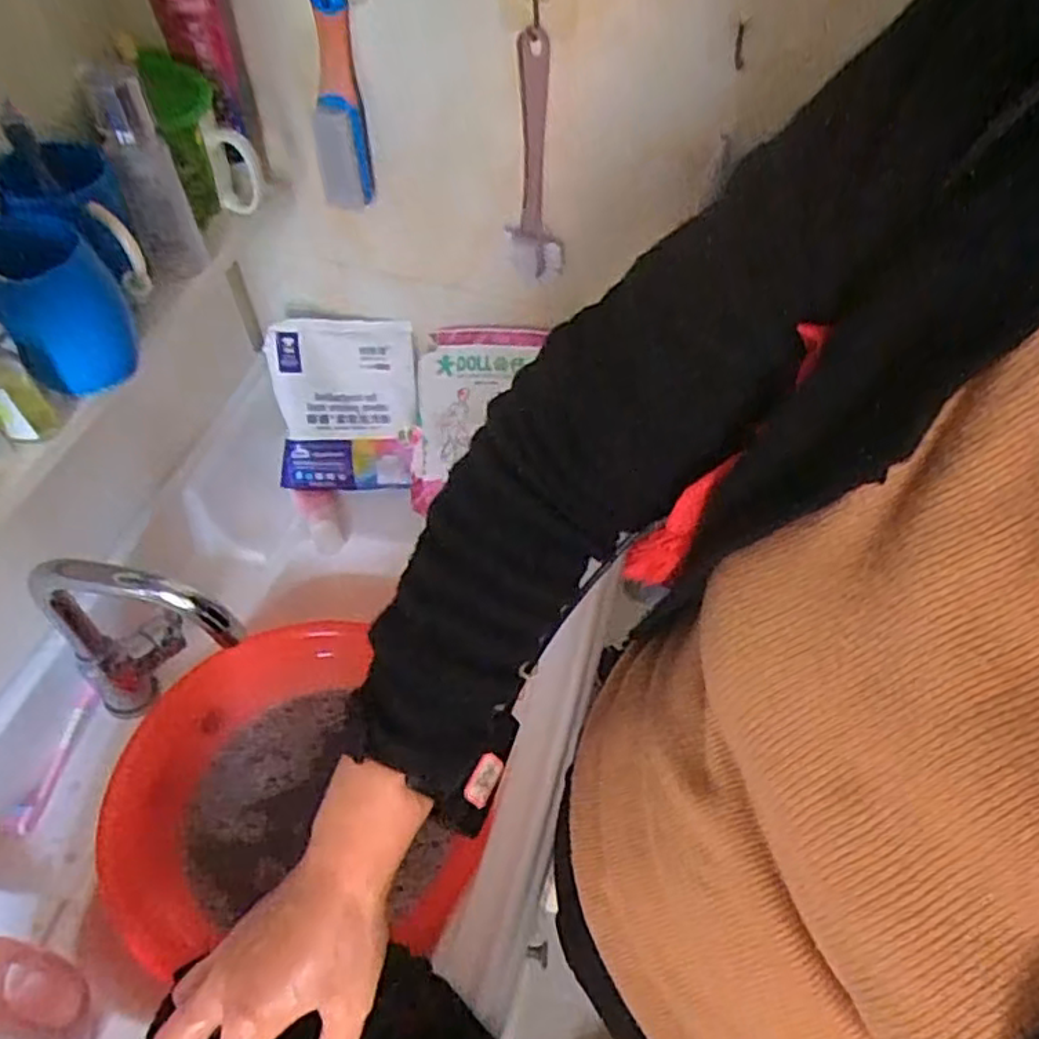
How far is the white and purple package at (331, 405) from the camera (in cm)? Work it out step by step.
Edges: (340, 317), (340, 492)
True size ≈ 19.0 cm
Size in the image = 492 - 317 = 175 px
Focal length ≈ 770 px
Depth = focal length * true size / size in the image = 770 * 19.0 / 175 = 83.6 cm
